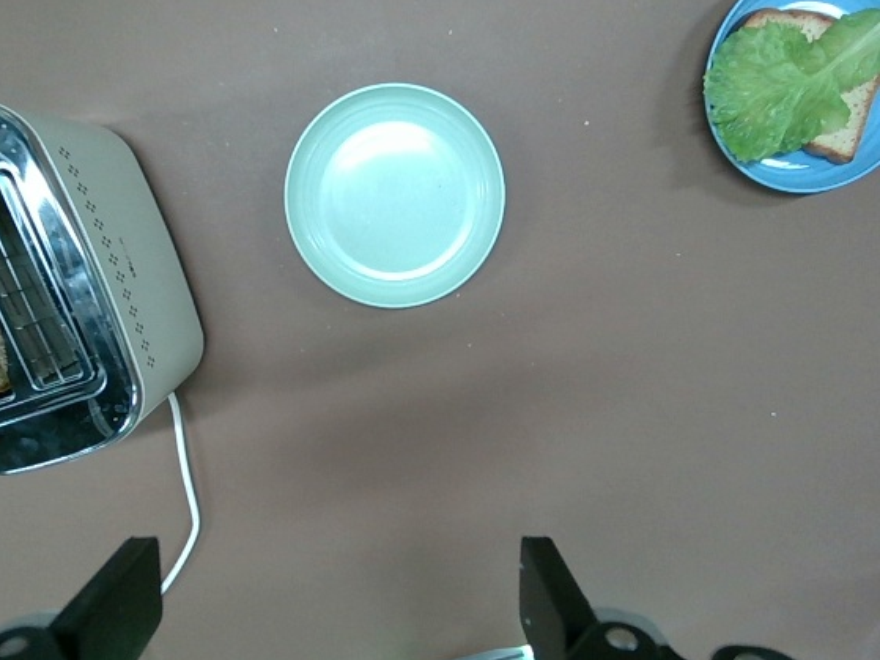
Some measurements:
To retreat from the toaster, should a gripper at the image's centre head left or right in the picture? right
With columns numbered from the right edge, is the column shift that would bring the toaster to the centre negative or positive? negative
